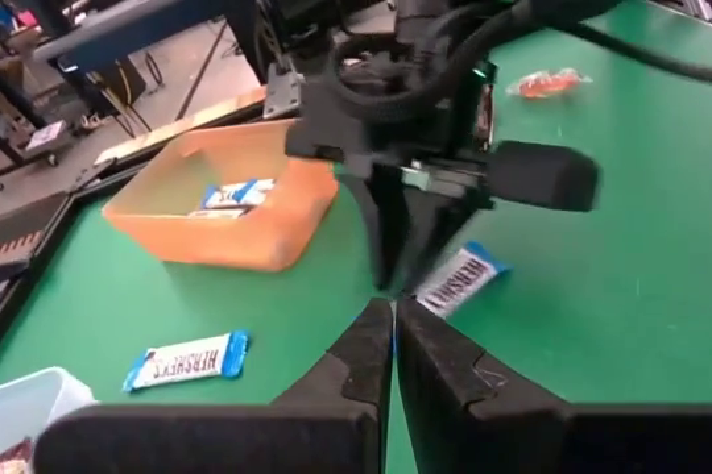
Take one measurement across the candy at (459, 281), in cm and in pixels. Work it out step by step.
Real size: about 2.7 cm
Edges: (444, 262), (471, 296)
Size in pixels = sqrt((471 - 444)^2 + (296 - 262)^2) = 43 px
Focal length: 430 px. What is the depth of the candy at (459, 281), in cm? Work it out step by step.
Distance = focal length * real size / size in pixels = 430 * 2.7 / 43 = 27.0 cm
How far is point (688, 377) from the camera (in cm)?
19.1
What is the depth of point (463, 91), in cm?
22.2
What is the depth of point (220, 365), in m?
0.281
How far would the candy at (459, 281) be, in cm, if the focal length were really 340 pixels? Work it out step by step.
Distance = focal length * real size / size in pixels = 340 * 2.7 / 43 = 21.3 cm
